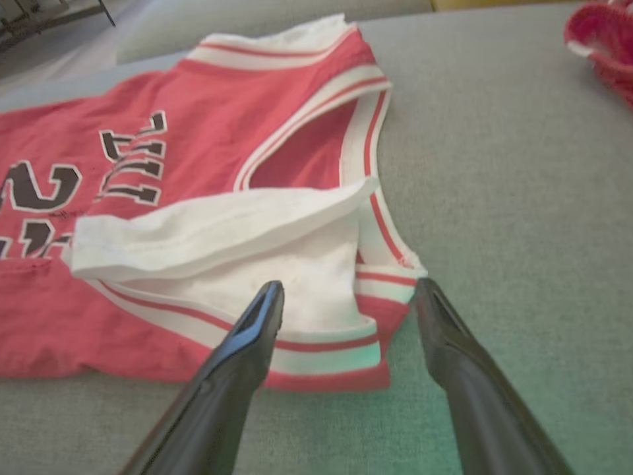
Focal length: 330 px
Prompt: What's the depth of the spot at <589, 223> in this frame? Answer in cm. Leave out the unit.
Response: 15

Prompt: distance from camera to the spot at <153, 388>? Answer in cm. Leave out the unit.
Response: 15

Prompt: I'm trying to figure out if the spot at <104, 297> or the spot at <465, 354> is closer to the camera. Which?
Response: spot at <465, 354>

Prompt: The spot at <603, 173> — depth? Answer in cm. Leave out the unit.
Response: 16

